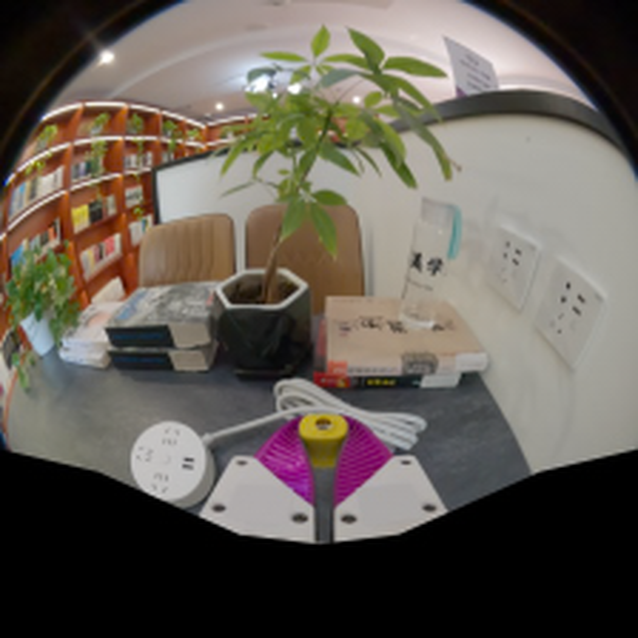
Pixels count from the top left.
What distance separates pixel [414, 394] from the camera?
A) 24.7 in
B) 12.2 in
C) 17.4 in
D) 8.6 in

B) 12.2 in

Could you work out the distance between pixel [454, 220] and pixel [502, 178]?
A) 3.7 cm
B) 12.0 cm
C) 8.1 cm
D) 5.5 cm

B) 12.0 cm

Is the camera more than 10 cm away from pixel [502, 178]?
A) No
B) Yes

B) Yes

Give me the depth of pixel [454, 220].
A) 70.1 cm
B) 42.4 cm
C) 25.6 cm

C) 25.6 cm

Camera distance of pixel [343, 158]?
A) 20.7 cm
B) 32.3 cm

A) 20.7 cm

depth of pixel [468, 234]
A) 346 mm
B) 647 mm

A) 346 mm

